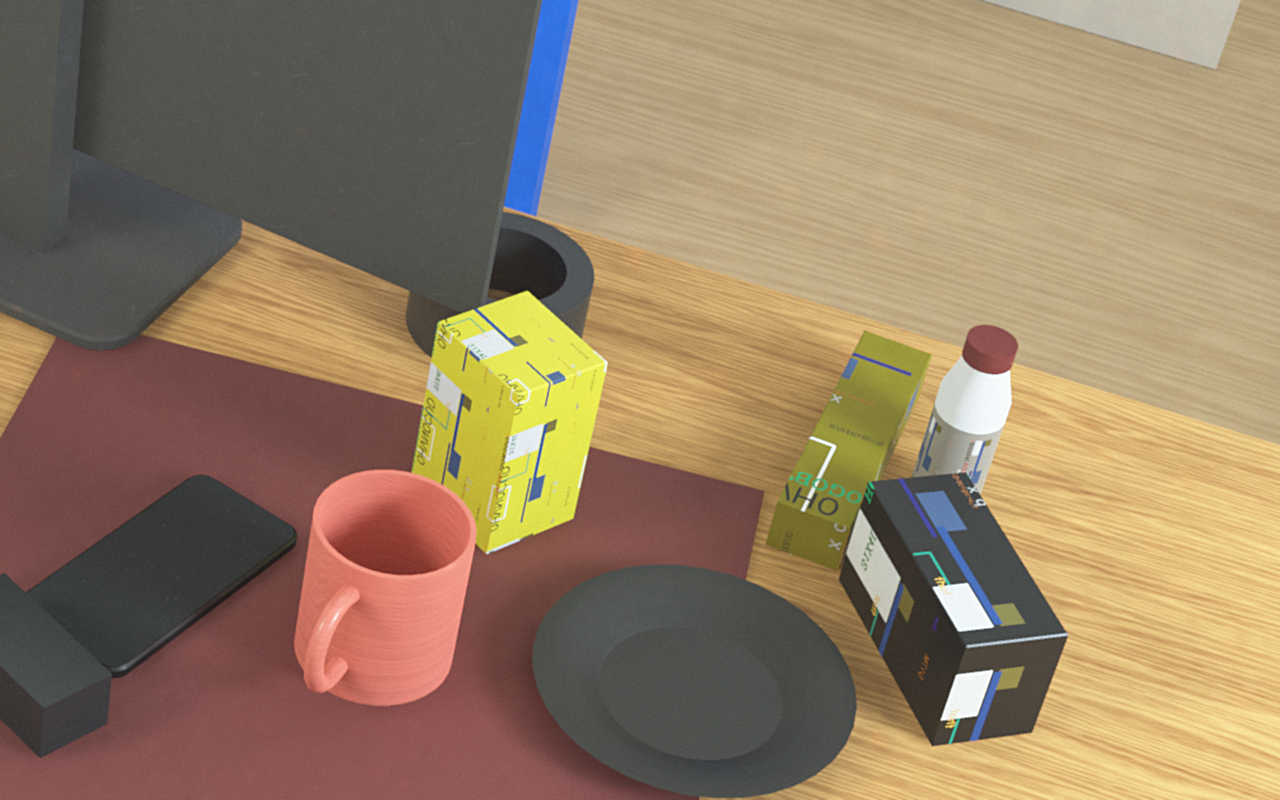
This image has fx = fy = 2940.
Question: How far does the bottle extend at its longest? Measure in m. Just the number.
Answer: 0.09

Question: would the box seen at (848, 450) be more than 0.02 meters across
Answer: Yes.

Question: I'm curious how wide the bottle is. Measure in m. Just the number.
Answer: 0.04

